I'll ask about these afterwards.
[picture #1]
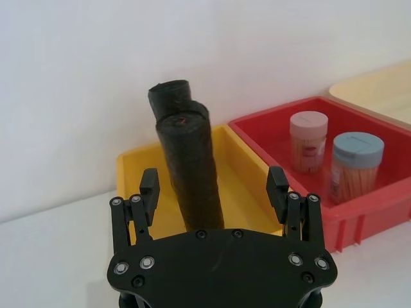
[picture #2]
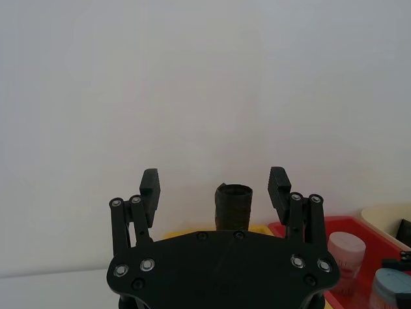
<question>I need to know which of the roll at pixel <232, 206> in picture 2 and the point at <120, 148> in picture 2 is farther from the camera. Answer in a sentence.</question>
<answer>The point at <120, 148> in picture 2 is farther.</answer>
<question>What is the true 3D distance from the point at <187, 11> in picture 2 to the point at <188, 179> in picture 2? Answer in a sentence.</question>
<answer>The distance is about 26.3 centimeters.</answer>
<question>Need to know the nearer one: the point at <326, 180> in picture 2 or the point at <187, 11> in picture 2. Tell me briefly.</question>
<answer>the point at <187, 11> in picture 2</answer>
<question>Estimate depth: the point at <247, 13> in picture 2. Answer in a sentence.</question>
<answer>It's 39.6 centimeters away.</answer>
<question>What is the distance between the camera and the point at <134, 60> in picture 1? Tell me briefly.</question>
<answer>Depth: 36.1 centimeters.</answer>
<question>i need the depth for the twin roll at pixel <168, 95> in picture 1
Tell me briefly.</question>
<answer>Close to 30.1 centimeters.</answer>
